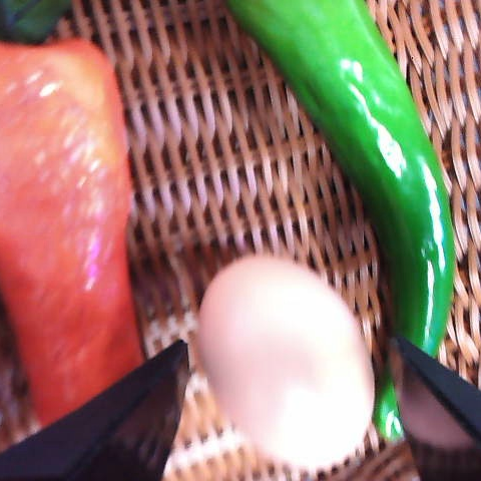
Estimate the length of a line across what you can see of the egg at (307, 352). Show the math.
Actual size ≈ 4.3 cm
Edge pixels: (215, 395), (360, 328)
Size in pixels = √((360 − 215)² + (395 − 328)²) = 160 px
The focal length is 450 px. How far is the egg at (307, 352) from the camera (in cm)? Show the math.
Distance from the camera = focal length × actual size ÷ size in pixels = 450 × 4.3 ÷ 160 = 12.1 cm
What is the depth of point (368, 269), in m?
0.160
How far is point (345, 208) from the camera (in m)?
0.154
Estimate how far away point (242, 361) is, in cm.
11.4
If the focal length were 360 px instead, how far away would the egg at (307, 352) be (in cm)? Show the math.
Distance from the camera = focal length × actual size ÷ size in pixels = 360 × 4.3 ÷ 160 = 9.7 cm
